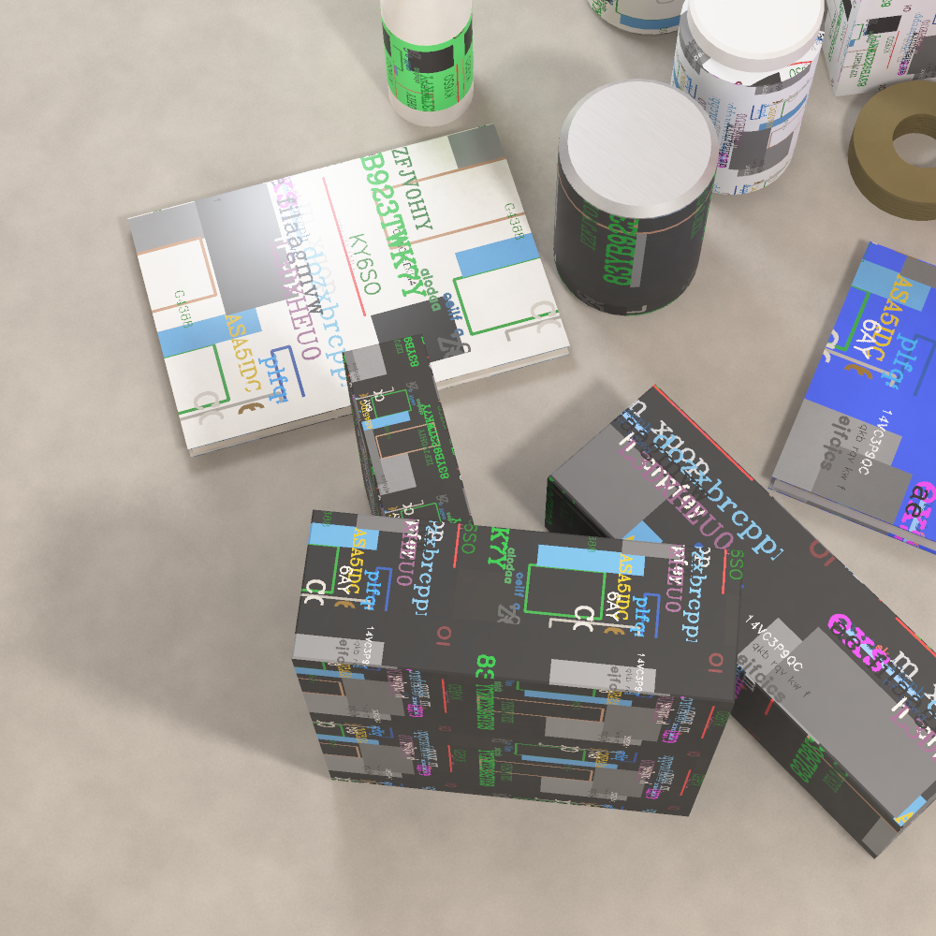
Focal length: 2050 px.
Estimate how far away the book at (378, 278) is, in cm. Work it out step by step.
Real size ≈ 19.4 cm
Edge pixels: (159, 338), (531, 237)
Size in the image = sqrt((531 - 159)^2 + (338 - 237)^2) = 385 px
Distance from the camera = focal length * real size / size in the image = 2050 * 19.4 / 385 = 103.3 cm
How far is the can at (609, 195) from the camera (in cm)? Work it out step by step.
Real size ≈ 7.2 cm
Edge pixels: (555, 193), (710, 201)
Size in the image = sqrt((710 - 555)^2 + (201 - 193)^2) = 155 px
Distance from the camera = focal length * real size / size in the image = 2050 * 7.2 / 155 = 95.2 cm
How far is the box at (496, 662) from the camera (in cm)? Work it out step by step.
Real size ≈ 16.4 cm
Edge pixels: (293, 643), (735, 685)
Size in the image = sqrt((735 - 293)^2 + (685 - 643)^2) = 444 px
Distance from the camera = focal length * real size / size in the image = 2050 * 16.4 / 444 = 75.7 cm
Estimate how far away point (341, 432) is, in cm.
101.1
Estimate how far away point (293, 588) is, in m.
0.981
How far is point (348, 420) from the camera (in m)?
1.013
